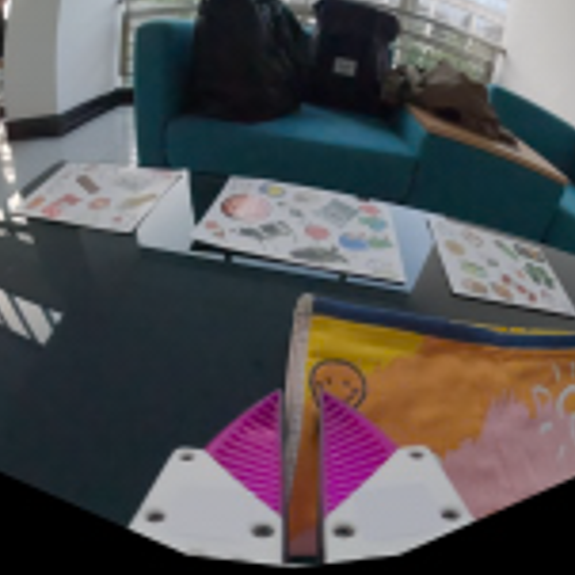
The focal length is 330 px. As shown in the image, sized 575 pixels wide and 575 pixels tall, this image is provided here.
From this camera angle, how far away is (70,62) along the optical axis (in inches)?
62.62

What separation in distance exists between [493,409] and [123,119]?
2668 millimetres

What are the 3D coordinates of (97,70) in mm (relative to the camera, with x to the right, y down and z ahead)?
(-1576, -1727, 1925)

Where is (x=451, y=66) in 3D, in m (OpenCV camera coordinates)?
(0.430, -0.571, 0.648)

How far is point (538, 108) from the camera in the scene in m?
0.972

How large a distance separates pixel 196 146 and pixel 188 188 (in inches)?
15.48

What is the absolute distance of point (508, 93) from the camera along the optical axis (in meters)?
0.984

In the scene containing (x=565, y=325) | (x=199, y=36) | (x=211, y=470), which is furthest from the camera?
(x=199, y=36)

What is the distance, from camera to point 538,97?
1.372m

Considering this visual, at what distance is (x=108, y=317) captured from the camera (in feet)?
0.758

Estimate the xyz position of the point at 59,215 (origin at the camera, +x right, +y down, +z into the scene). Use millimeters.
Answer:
(-270, -80, 317)

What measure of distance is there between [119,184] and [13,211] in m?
0.162

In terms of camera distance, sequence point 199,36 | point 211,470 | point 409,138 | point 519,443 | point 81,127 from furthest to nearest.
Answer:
1. point 81,127
2. point 409,138
3. point 199,36
4. point 519,443
5. point 211,470

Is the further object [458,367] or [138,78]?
[138,78]

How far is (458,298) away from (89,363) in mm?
326

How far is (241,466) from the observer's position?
0.094 metres

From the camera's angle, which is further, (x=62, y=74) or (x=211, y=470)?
(x=62, y=74)

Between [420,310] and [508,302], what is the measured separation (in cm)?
12.0

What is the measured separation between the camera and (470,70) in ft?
6.391

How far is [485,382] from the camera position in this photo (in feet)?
0.701

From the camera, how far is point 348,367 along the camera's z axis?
8.55 inches

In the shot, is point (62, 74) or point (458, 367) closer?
point (458, 367)

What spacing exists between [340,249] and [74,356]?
0.857 ft
